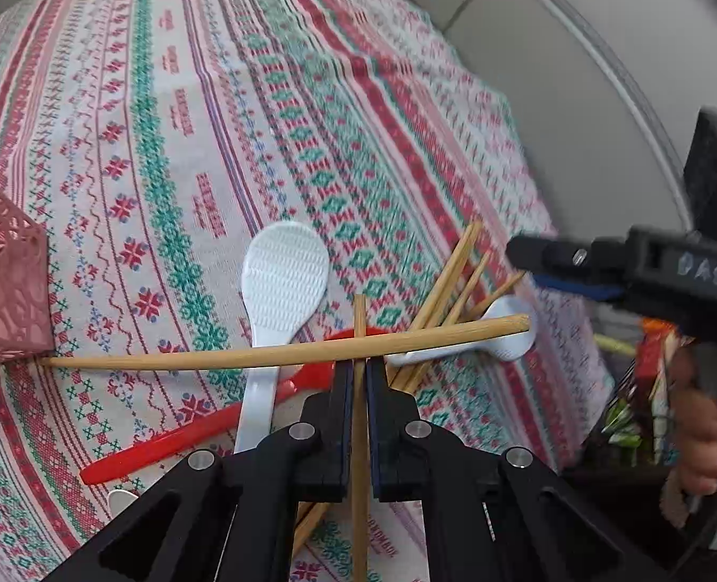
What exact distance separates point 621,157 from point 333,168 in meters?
0.63

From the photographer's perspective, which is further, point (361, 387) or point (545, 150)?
point (545, 150)

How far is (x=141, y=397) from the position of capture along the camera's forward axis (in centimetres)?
13.1

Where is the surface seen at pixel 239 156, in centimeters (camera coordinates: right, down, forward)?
(-7.1, -8.0, 17.3)

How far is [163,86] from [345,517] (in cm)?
29.8

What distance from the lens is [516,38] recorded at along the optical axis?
520 millimetres

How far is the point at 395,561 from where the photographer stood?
0.15 meters

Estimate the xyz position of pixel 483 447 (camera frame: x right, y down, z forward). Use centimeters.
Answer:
(8.5, 10.7, 19.3)

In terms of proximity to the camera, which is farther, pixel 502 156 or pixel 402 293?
pixel 502 156

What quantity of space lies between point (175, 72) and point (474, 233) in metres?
0.25

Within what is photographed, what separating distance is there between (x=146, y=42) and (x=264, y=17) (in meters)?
0.11

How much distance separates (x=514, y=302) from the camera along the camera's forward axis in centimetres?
22.1

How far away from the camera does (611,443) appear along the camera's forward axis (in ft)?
1.04

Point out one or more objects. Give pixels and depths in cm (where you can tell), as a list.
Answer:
- white rice paddle (283,285): 16.7 cm
- single wooden chopstick (359,434): 11.9 cm
- long wooden stick (274,352)
- red spoon (195,431): 13.5 cm

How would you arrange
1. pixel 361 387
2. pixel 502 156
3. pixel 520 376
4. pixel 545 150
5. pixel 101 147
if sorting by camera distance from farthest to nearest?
1. pixel 545 150
2. pixel 502 156
3. pixel 520 376
4. pixel 101 147
5. pixel 361 387

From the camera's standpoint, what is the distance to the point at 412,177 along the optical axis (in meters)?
0.21

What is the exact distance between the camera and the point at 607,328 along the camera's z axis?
59.0cm

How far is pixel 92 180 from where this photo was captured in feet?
0.45
